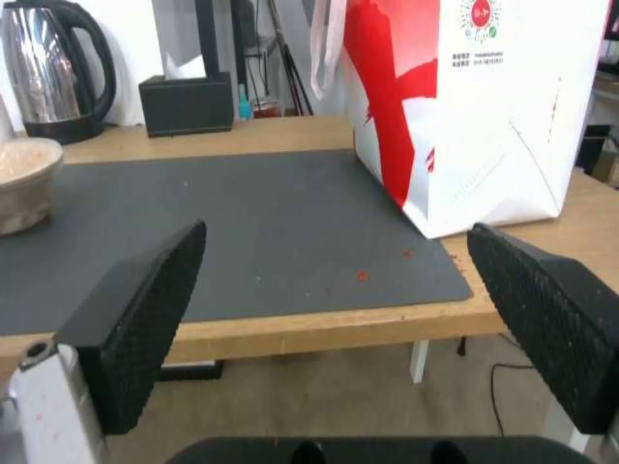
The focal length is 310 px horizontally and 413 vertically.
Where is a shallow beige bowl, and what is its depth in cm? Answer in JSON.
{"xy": [22, 183], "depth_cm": 37.9}
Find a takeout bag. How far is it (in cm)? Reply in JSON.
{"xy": [478, 110], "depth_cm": 35.1}
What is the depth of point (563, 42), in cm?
33.9
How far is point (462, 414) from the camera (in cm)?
115.2
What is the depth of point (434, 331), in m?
0.302
